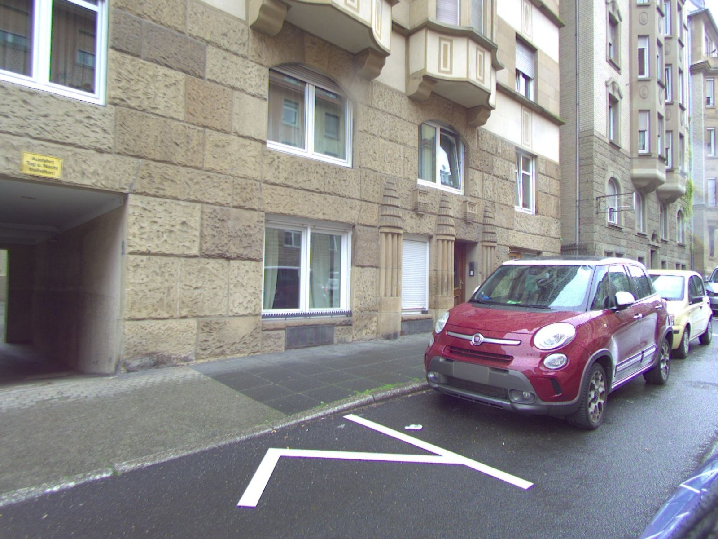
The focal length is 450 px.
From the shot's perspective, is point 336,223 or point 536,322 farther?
point 336,223

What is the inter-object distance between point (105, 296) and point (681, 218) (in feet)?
94.3

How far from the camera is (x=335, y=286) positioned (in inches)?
352

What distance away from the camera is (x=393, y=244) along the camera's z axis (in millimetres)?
9017

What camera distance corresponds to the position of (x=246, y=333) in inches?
271

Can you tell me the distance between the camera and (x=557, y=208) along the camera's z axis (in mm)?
14600

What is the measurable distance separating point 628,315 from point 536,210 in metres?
9.49

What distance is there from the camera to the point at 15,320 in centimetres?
1212

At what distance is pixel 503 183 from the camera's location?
12.3m

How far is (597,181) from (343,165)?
42.1ft

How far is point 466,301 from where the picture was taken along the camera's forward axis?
17.8ft

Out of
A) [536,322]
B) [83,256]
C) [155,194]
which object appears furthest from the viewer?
[83,256]

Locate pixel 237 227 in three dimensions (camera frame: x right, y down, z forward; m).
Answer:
(-1.88, -0.62, 6.78)

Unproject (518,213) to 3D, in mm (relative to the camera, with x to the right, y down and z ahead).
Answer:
(4536, -1542, 12905)

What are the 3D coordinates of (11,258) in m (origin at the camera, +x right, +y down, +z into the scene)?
(-9.80, -0.29, 12.07)

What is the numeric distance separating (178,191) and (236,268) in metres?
1.38

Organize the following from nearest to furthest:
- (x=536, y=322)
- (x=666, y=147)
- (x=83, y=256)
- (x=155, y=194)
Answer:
(x=536, y=322) → (x=155, y=194) → (x=83, y=256) → (x=666, y=147)

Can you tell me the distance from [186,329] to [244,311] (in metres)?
0.94

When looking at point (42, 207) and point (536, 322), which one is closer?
point (536, 322)

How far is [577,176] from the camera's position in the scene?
1753cm

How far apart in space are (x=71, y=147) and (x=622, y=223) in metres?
19.3

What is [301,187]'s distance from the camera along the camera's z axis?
7.61m

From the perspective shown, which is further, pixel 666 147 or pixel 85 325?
pixel 666 147
